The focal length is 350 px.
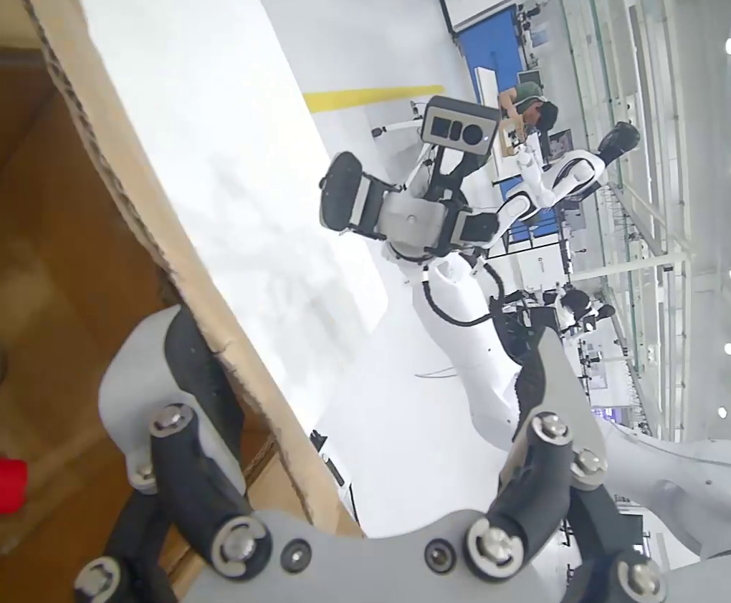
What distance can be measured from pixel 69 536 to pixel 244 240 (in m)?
0.329

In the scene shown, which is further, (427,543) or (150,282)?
(150,282)

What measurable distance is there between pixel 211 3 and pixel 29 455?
1.802 ft

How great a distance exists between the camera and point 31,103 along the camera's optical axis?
184mm

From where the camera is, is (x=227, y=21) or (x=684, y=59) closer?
(x=227, y=21)

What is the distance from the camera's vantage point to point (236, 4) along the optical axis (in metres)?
0.488

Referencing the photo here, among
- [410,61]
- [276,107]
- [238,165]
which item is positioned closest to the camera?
[238,165]

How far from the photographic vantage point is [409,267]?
396mm

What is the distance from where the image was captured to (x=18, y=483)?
7.39 inches

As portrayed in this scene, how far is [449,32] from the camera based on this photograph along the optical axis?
5.045m

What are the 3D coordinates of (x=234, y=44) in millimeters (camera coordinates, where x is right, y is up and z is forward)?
(-182, 356, 473)

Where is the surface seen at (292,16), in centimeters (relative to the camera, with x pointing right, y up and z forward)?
(-37.6, 146.3, 174.5)

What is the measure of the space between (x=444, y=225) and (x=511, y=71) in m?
6.208

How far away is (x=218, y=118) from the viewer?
0.429 metres

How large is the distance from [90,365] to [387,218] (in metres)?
0.272

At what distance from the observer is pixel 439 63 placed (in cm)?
414.1

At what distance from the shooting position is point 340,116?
1980mm

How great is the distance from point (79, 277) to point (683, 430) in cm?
878.3

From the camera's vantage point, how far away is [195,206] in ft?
1.254

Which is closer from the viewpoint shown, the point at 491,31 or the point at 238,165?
the point at 238,165

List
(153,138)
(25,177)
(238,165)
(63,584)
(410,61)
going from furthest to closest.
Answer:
(410,61) > (238,165) > (153,138) > (25,177) > (63,584)

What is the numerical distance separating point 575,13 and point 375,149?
5529 millimetres

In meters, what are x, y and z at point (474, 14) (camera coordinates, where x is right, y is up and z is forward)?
(1.572, 4.173, 4.884)
